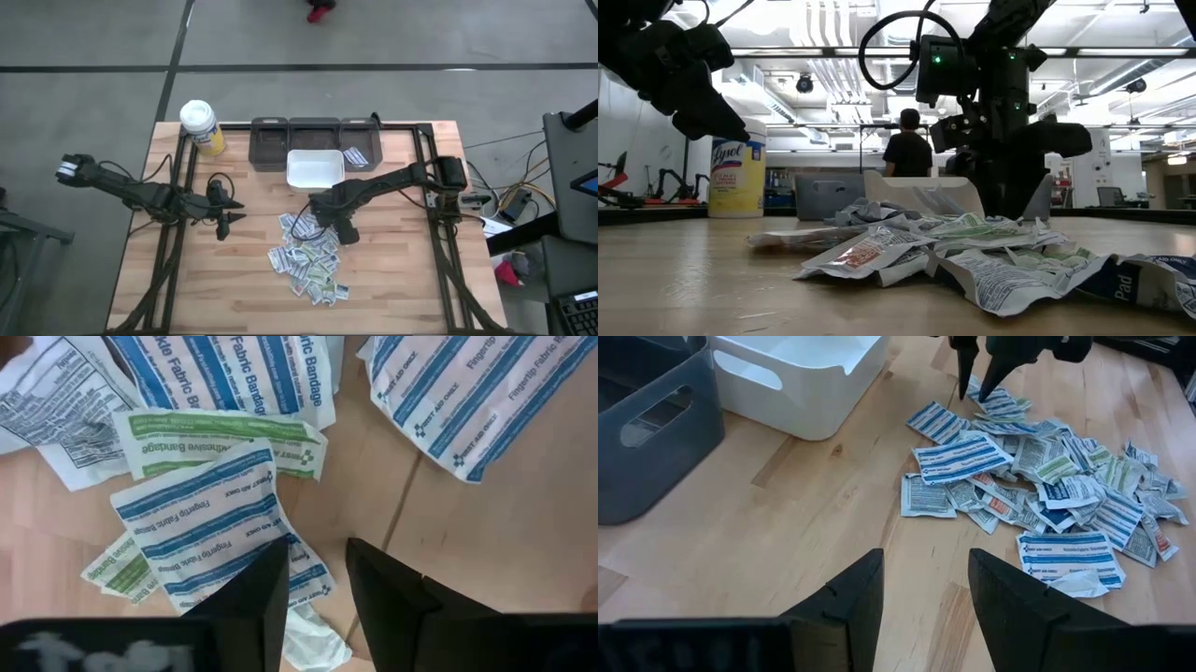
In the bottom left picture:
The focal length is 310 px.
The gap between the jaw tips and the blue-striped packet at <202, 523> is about 0.04 m.
